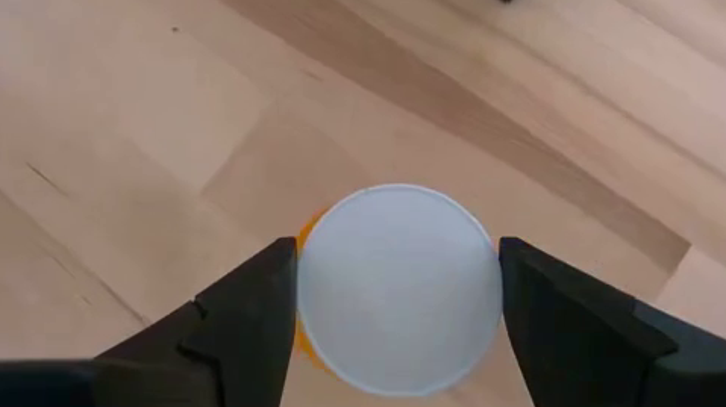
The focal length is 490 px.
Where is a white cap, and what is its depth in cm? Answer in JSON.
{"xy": [399, 276], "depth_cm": 10.5}
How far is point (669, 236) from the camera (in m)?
0.175
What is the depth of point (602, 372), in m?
0.068
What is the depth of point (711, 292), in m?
0.171
